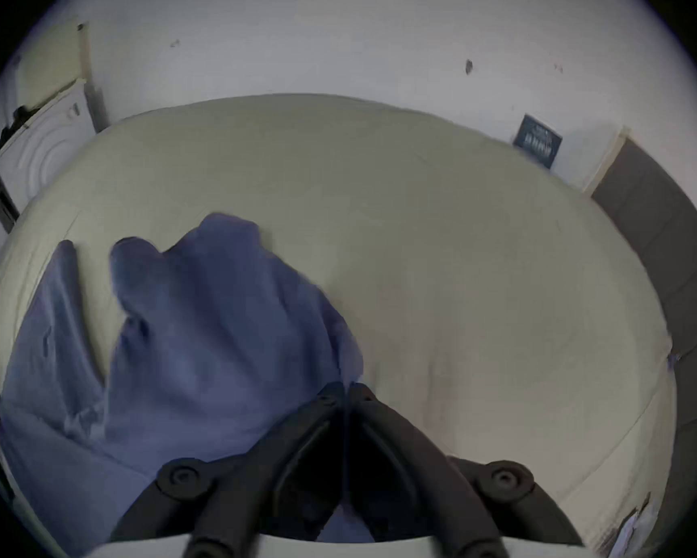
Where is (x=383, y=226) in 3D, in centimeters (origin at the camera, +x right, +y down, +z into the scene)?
(3.0, -4.5, 19.2)

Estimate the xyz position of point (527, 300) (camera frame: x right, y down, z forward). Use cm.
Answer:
(16.4, 1.9, 16.8)

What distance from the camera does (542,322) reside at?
15.7cm

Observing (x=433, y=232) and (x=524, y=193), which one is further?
(x=524, y=193)

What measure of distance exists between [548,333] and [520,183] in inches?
12.24

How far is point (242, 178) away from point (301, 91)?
0.582 metres

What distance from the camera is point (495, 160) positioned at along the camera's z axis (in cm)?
36.3

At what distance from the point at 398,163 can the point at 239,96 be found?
61.4 centimetres

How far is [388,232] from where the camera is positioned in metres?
0.189

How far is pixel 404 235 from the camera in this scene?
0.621 feet

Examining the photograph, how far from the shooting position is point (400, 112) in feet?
1.503

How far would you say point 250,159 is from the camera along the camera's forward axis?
23.9cm

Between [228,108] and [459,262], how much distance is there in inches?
23.09

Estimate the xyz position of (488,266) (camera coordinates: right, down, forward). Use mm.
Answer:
(127, -12, 183)

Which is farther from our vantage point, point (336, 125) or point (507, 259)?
point (336, 125)

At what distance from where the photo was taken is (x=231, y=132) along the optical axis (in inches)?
11.58

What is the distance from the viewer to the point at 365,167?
0.249 meters

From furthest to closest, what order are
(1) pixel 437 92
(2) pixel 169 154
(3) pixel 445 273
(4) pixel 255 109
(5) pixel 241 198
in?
(1) pixel 437 92
(4) pixel 255 109
(2) pixel 169 154
(5) pixel 241 198
(3) pixel 445 273

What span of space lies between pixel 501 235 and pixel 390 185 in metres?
0.134

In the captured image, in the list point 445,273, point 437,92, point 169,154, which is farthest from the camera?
point 437,92

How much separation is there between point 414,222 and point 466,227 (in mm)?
60

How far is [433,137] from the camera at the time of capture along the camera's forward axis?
366 millimetres

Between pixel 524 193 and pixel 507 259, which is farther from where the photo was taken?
pixel 524 193
